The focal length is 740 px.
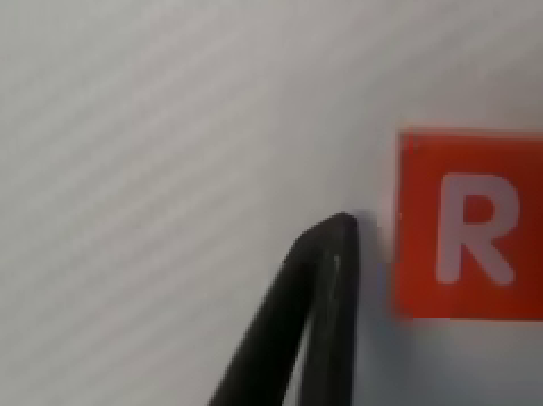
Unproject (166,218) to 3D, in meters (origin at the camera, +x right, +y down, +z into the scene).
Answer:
(-0.017, 0.003, 0.134)

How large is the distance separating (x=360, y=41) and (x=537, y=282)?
0.049 metres

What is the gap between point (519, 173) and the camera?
0.356 ft

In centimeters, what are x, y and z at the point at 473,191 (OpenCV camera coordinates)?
(3.1, -0.2, 11.0)

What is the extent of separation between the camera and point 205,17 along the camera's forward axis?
12.7 cm

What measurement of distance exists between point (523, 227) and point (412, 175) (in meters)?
0.019

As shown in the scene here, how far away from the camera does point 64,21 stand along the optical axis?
13.0 cm

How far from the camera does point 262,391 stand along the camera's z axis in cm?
9.1

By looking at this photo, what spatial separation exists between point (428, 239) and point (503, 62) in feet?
0.110

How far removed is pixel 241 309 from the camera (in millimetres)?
135

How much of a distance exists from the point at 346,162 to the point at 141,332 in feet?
0.160

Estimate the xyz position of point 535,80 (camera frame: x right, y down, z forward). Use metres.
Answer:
(0.044, -0.021, 0.120)

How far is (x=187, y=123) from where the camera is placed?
0.130m

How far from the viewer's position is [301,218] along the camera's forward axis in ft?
0.427

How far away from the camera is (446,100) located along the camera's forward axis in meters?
0.123

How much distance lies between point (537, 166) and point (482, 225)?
0.012 metres

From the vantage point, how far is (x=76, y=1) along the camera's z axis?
129mm
